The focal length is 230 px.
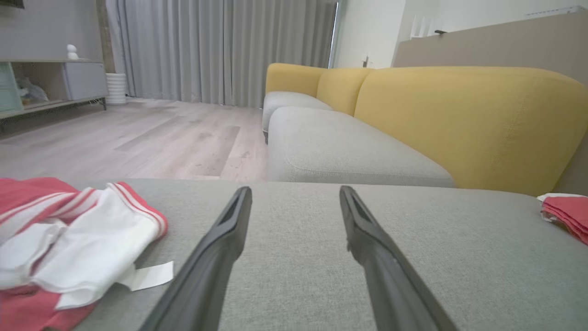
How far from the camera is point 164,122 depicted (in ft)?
7.177

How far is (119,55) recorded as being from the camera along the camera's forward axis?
3012 mm

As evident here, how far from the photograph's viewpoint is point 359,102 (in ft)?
5.236

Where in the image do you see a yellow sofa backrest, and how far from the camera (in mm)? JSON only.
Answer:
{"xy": [459, 119], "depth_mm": 756}

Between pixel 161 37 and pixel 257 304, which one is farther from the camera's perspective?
pixel 161 37

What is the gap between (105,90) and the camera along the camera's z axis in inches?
90.14

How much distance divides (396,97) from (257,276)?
1196mm

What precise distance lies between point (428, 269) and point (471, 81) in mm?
791

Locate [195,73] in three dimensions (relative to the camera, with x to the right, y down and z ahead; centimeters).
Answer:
(-144.6, -151.2, 328.9)

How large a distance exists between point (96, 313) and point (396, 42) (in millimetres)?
2129

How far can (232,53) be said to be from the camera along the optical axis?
326.0cm

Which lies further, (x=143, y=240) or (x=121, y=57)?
(x=121, y=57)

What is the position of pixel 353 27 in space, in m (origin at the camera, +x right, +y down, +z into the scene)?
(0.691, -1.726, 2.585)

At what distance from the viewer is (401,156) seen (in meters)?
0.747

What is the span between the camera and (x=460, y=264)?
0.842ft

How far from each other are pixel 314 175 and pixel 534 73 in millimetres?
682

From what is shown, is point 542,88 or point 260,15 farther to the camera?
point 260,15

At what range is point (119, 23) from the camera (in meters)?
2.908
